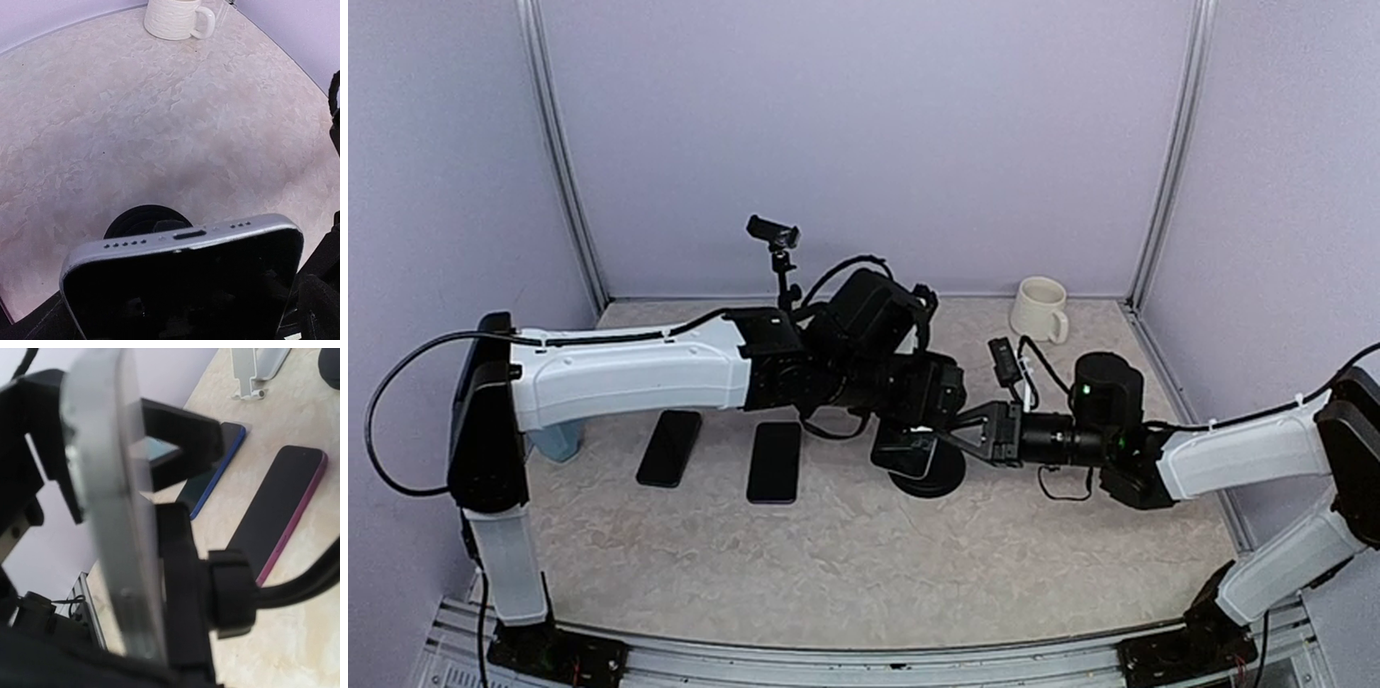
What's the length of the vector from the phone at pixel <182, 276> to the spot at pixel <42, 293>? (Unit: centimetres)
25.2
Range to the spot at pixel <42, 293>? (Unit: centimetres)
23.3
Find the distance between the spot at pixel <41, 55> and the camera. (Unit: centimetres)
36.6
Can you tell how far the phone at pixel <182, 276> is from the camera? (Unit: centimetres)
6.2
